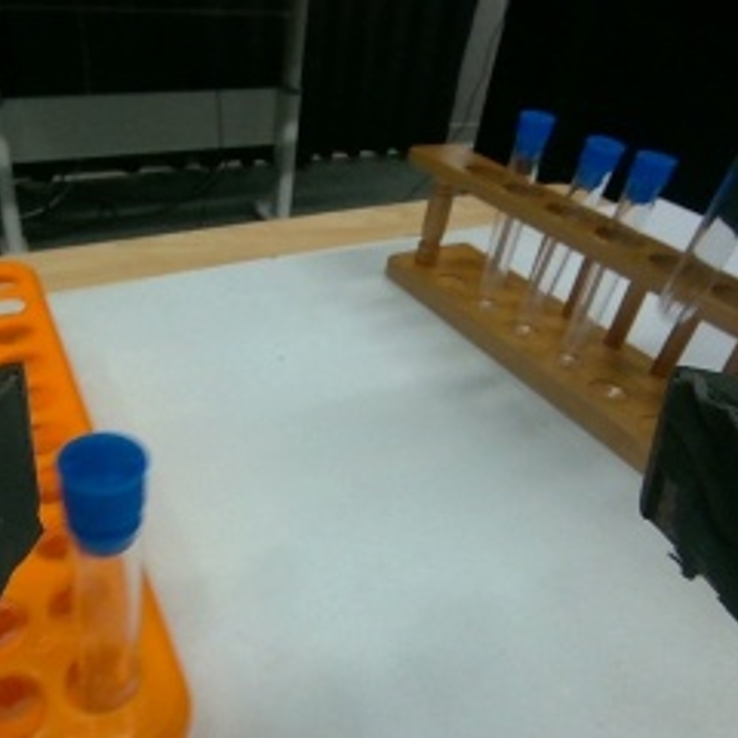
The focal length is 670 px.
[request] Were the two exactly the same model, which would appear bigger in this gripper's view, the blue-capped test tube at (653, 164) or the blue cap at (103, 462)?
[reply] The blue cap
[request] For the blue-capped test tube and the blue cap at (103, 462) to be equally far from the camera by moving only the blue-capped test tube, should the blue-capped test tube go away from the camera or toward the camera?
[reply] Toward the camera
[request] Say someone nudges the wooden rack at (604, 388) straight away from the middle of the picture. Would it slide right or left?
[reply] Right
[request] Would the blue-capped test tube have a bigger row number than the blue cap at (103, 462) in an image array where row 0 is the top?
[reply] No
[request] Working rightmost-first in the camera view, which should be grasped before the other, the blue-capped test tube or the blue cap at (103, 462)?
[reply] The blue-capped test tube
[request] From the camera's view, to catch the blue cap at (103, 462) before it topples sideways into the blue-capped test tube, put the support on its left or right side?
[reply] Right
